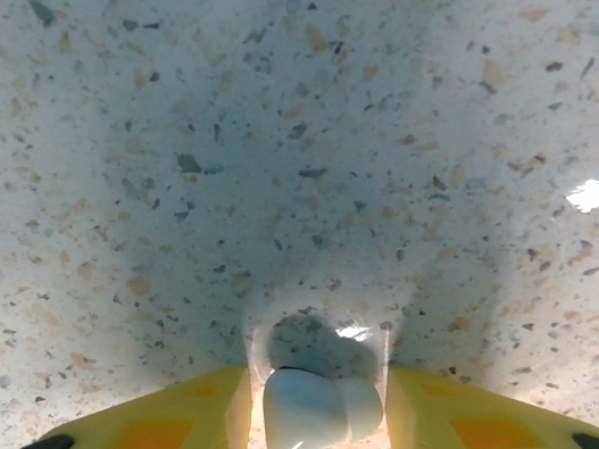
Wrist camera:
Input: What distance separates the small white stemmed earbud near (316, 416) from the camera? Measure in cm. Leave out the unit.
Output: 8.2
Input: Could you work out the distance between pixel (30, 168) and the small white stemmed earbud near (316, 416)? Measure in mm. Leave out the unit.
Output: 68
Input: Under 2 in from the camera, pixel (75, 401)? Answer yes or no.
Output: No
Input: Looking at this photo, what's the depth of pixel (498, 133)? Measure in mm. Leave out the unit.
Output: 70
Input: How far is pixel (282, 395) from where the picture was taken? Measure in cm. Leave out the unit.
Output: 8.3
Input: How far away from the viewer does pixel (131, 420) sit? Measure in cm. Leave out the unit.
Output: 7.1
